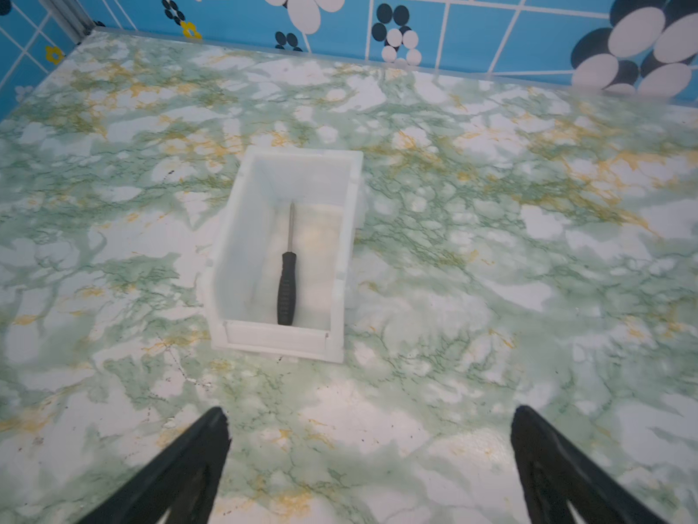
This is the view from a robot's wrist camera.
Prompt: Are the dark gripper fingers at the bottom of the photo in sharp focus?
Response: No, the dark gripper fingers look blurry.

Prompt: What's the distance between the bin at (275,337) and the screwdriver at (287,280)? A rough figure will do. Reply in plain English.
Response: roughly 0.06m

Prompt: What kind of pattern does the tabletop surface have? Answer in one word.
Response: Marbled

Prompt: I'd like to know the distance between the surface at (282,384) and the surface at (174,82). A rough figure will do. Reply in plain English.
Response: I get 0.48m.

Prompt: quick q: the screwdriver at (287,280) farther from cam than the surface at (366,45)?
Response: no

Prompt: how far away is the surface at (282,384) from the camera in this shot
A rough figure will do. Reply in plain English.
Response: Maybe 0.28m.

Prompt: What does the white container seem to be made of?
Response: The white container seems to be made of plastic.

